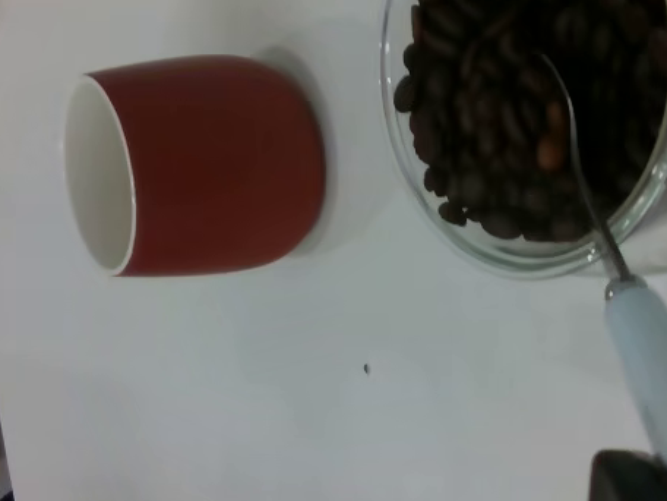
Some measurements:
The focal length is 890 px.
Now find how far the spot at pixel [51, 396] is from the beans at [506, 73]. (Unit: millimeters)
It's about 664 mm.
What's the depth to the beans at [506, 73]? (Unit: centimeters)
19.5 cm or so.
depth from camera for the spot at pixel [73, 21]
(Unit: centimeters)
About 59.6 cm from the camera.
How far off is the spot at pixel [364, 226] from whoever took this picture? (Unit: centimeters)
36.7 cm from the camera.
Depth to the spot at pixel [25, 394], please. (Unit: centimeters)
I'd say 84.2 cm.
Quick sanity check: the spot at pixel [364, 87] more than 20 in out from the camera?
no
